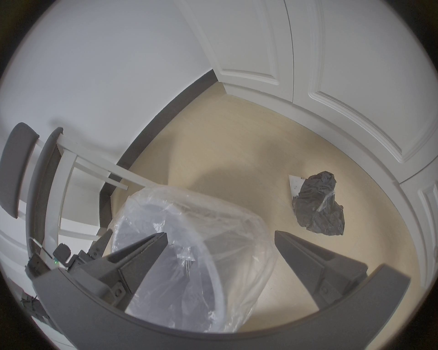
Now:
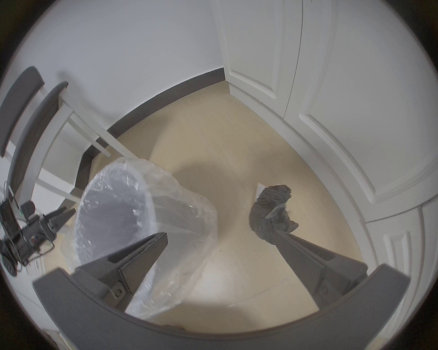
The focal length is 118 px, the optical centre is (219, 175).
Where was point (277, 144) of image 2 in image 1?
[293, 130]
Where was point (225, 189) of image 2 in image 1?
[257, 190]
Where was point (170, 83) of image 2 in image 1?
[164, 101]
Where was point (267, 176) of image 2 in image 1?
[294, 165]
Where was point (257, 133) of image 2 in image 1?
[269, 124]
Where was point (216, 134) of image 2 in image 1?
[228, 137]
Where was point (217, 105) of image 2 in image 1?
[219, 109]
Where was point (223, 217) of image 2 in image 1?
[263, 220]
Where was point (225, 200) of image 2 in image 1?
[260, 202]
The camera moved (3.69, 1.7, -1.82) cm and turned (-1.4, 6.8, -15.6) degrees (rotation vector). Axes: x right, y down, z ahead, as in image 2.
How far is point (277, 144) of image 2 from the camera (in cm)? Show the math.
Same point in image 1: (293, 130)
Lens distortion: too large to triangulate
Depth by eye ≈ 40.3 cm
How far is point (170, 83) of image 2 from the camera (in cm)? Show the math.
Same point in image 1: (164, 101)
Lens distortion: too large to triangulate
Depth by eye ≈ 55.3 cm
